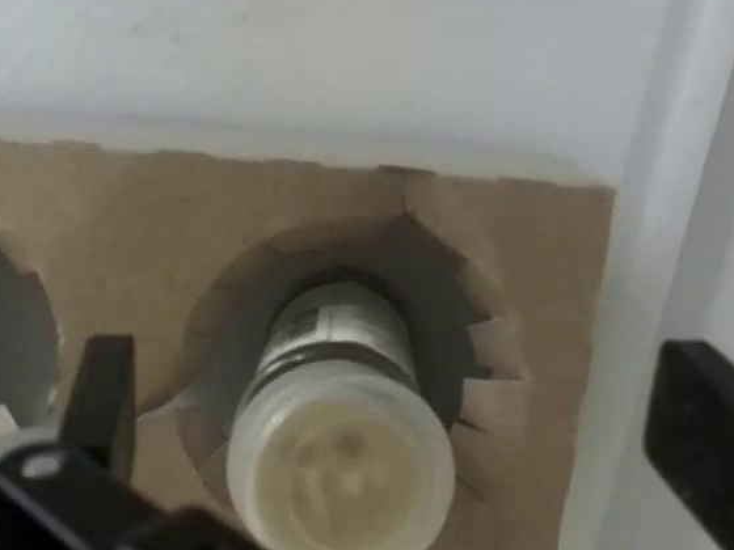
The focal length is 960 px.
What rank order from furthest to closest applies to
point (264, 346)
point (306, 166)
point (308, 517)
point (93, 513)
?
point (264, 346) → point (306, 166) → point (308, 517) → point (93, 513)

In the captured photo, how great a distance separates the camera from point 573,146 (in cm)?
29.5

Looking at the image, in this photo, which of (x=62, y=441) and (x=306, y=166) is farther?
(x=306, y=166)

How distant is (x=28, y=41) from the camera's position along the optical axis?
11.30 inches

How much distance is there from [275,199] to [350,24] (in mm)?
89

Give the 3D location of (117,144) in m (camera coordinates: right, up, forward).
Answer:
(-0.059, 0.031, 0.221)

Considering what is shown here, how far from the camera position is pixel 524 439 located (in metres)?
0.23

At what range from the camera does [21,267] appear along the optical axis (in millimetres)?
226

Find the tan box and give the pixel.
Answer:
(115, 256)

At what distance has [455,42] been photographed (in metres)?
0.29

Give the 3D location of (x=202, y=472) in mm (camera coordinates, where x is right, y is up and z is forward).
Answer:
(-40, -48, 231)

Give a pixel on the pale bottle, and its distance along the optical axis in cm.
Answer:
(340, 438), 19.4 cm

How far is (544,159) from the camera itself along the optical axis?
0.969 feet

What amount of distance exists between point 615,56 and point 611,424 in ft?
0.37

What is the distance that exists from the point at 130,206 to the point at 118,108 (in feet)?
0.28

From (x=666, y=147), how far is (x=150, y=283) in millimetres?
159

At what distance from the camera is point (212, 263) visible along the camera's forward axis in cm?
22.3

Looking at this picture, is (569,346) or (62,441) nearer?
(62,441)

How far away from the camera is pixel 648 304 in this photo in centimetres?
30.8
